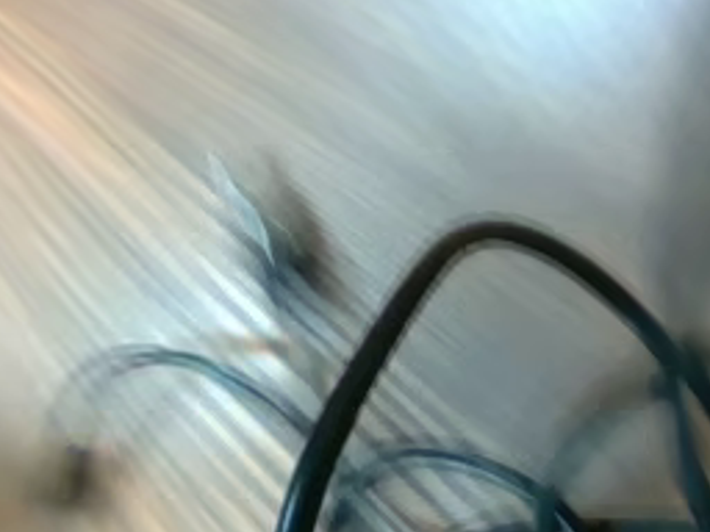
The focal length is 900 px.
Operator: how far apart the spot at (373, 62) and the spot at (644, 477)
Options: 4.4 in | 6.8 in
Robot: 4.4 in
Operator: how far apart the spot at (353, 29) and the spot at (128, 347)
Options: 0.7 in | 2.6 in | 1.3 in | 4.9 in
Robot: 4.9 in
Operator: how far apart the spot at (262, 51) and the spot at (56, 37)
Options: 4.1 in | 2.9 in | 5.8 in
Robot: 4.1 in
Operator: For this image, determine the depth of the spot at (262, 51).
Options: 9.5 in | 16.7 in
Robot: 9.5 in
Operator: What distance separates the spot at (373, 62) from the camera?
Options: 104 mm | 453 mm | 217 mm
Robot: 217 mm
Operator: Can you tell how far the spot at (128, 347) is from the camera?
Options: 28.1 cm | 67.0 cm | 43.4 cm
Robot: 28.1 cm
